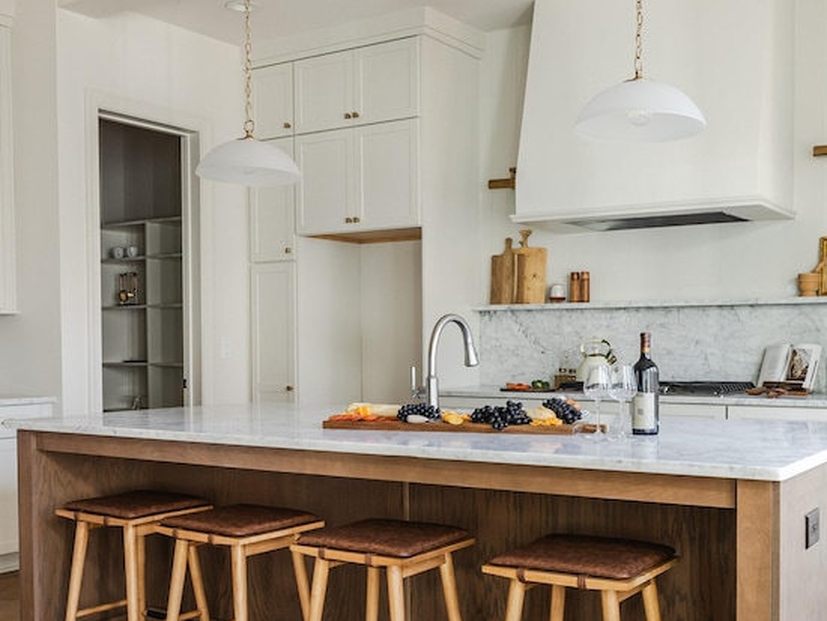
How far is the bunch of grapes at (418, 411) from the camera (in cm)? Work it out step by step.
Edge pixels: (397, 412), (440, 413)
Actual size ≈ 13.0 cm
Size in the image = √((440 - 397)² + (413 - 412)²) = 43 px
Focal length ≈ 1020 px
Depth = focal length × actual size / size in the image = 1020 × 13.0 / 43 = 308.4 cm
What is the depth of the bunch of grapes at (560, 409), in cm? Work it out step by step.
Edge pixels: (550, 398), (578, 421)
Actual size ≈ 10.7 cm
Size in the image = √((578 - 550)² + (421 - 398)²) = 36 px
Depth = focal length × actual size / size in the image = 1020 × 10.7 / 36 = 303.2 cm
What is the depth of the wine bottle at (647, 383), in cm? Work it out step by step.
Edge pixels: (645, 332), (645, 435)
Actual size ≈ 27.7 cm
Size in the image = 435 - 332 = 103 px
Depth = focal length × actual size / size in the image = 1020 × 27.7 / 103 = 274.3 cm
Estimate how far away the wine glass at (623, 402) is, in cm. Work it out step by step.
Edge pixels: (621, 363), (621, 438)
Actual size ≈ 19.9 cm
Size in the image = 438 - 363 = 75 px
Depth = focal length × actual size / size in the image = 1020 × 19.9 / 75 = 270.6 cm
